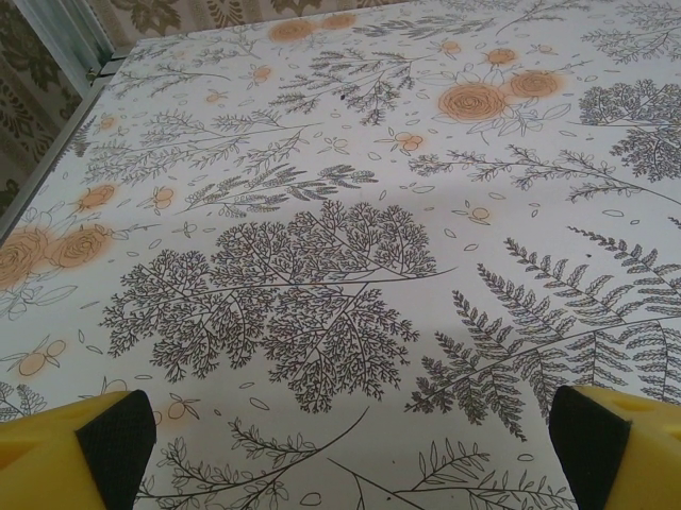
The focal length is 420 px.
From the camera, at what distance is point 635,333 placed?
154mm

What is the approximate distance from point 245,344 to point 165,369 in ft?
0.114

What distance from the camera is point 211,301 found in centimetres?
19.1

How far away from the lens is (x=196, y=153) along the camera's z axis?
0.860 feet

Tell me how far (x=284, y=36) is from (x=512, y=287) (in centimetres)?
28.6

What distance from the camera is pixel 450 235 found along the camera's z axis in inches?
7.67

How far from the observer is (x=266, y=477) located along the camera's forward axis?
143mm

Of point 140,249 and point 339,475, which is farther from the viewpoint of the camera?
point 140,249

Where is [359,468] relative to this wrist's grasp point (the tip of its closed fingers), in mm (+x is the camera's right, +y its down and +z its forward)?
(3, 38, 47)

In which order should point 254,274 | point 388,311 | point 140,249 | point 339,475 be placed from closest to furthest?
point 339,475 < point 388,311 < point 254,274 < point 140,249

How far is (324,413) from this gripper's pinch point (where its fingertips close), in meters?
0.065

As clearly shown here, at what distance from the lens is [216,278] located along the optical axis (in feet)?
0.652

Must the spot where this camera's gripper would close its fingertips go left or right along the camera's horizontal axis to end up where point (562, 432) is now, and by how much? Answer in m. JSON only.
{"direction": "right", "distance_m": 0.045}

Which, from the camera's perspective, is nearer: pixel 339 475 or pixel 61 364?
pixel 339 475

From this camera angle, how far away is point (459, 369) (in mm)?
156

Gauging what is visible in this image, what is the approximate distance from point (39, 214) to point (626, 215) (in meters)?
0.319

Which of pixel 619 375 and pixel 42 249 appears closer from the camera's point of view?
pixel 619 375

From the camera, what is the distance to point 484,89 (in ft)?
0.854

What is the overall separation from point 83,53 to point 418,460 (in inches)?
18.21

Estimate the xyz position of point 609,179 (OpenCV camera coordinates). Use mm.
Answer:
(130, -38, 202)

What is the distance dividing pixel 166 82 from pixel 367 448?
1.024 ft

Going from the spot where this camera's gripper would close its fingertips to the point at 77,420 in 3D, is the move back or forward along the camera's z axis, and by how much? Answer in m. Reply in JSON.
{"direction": "back", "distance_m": 0.019}

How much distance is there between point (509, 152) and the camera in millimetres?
223

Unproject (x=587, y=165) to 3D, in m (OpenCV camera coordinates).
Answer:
(0.124, -0.046, 0.209)

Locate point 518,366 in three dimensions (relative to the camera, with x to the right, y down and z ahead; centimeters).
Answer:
(6.5, 4.1, 15.4)

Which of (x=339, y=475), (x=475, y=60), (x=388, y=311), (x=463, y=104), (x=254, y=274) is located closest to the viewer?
(x=339, y=475)

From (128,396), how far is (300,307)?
101 mm
